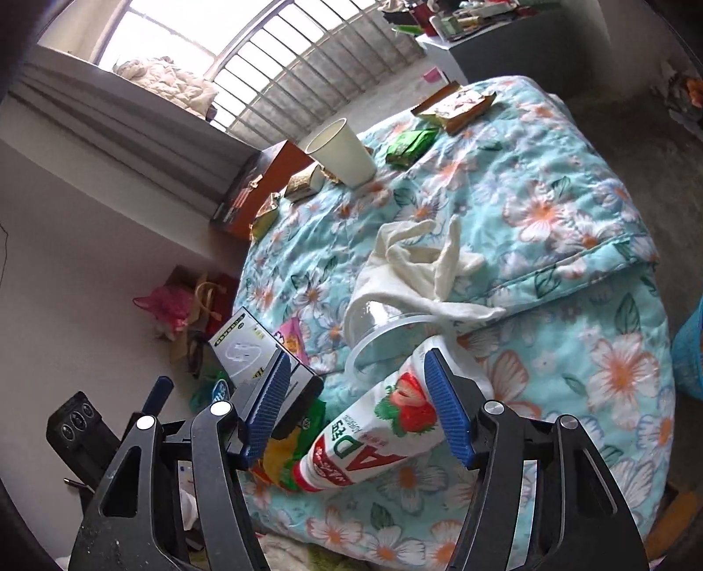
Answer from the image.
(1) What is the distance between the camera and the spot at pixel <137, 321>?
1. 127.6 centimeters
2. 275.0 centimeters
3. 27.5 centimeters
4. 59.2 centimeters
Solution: 1.
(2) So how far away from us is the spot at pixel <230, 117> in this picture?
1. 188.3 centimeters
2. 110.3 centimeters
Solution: 1.
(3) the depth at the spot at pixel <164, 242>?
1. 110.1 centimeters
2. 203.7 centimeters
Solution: 1.
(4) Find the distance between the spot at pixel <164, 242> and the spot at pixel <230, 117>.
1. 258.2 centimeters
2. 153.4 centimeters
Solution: 2.
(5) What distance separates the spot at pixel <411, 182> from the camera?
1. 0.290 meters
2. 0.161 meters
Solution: 1.
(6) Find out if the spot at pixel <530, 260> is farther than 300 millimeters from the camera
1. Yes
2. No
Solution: 2.
